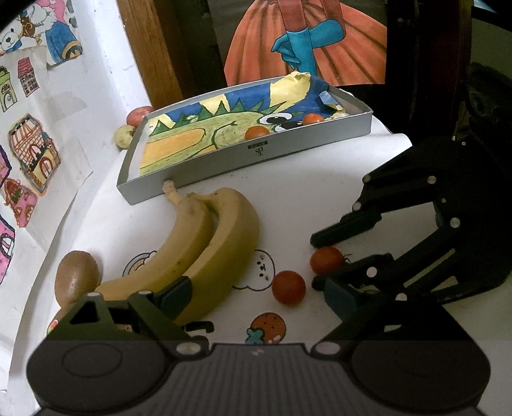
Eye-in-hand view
Query: For a person facing the camera, which one is on their left, the kiwi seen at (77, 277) or the poster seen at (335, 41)?
Result: the poster
Query: Poking the kiwi so it moves toward the image's vertical centre line: left or right side?
Result: left
Query: Which side edge of the image, left or right, would the poster reach if pushed sideways along the longest route out?
Result: left
Query: If they were matching objects, which would take up more pixels in this wrist-camera shot, the poster or the small round red fruit seen at (288, 285)?
Result: the small round red fruit
Query: Would the poster need a longer hook than the small round red fruit seen at (288, 285) to pull it in to the camera?
Result: yes
